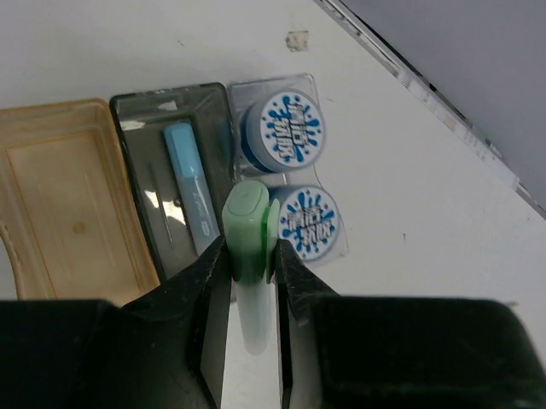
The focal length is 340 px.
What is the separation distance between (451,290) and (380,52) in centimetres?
34.0

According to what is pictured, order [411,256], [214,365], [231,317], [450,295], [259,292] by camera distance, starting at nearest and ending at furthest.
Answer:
1. [214,365]
2. [259,292]
3. [231,317]
4. [411,256]
5. [450,295]

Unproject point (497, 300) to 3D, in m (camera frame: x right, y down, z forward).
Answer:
(0.368, 0.148, 0.527)

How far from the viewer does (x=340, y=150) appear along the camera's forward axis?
37.3cm

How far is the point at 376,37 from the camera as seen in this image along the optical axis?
0.41 metres

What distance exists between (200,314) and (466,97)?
504 mm

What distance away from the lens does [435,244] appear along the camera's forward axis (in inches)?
17.82

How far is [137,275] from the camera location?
27.8 centimetres

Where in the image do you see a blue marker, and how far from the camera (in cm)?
(189, 183), 28.0 cm

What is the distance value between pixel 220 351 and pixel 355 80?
1.144 feet

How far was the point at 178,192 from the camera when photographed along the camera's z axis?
0.940ft

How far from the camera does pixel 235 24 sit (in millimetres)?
313

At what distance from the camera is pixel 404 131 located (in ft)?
1.37

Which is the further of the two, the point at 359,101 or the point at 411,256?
the point at 411,256

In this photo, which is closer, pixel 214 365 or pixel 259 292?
pixel 214 365

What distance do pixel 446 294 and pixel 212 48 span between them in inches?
17.18

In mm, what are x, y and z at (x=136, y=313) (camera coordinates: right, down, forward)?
(-26, 21, 67)

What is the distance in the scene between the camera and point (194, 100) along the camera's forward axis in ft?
0.78

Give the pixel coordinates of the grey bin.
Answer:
[141,187]

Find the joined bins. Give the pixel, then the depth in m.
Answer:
[68,204], 0.255 m

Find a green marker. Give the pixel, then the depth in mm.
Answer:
[246, 213], 119 mm
